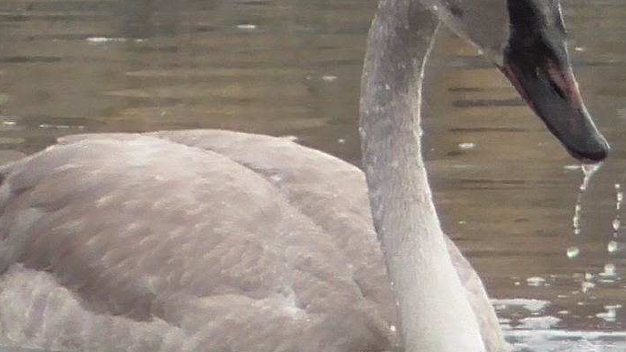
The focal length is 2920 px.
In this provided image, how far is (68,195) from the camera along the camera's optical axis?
40.0 feet

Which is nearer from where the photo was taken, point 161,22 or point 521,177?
point 521,177

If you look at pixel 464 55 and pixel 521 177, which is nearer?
pixel 521 177

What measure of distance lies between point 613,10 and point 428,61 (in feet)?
12.4

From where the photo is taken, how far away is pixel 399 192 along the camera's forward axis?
11467 millimetres

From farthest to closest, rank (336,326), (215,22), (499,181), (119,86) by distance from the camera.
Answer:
(215,22) > (119,86) > (499,181) > (336,326)

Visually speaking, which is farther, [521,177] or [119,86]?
[119,86]

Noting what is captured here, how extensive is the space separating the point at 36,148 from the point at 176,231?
459 centimetres

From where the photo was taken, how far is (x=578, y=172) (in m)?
15.1

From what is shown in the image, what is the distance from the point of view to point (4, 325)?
12089 mm

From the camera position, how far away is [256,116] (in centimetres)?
1745

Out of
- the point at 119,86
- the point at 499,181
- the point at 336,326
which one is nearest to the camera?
the point at 336,326

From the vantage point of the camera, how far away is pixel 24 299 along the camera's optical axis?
39.5ft

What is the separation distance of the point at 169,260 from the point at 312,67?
27.0 ft

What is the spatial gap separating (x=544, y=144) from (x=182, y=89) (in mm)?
3394

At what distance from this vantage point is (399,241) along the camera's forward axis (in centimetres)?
1127

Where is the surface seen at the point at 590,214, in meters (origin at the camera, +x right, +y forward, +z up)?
(1.34, 14.14, -0.19)

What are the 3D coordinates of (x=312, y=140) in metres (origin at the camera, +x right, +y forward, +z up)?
(-0.01, 16.47, 0.20)

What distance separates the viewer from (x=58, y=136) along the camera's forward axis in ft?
54.9

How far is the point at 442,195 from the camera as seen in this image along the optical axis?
1461cm

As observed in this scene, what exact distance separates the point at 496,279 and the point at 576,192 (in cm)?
184

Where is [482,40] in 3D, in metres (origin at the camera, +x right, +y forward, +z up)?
(0.63, 10.86, 0.51)

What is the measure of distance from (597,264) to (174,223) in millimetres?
2263
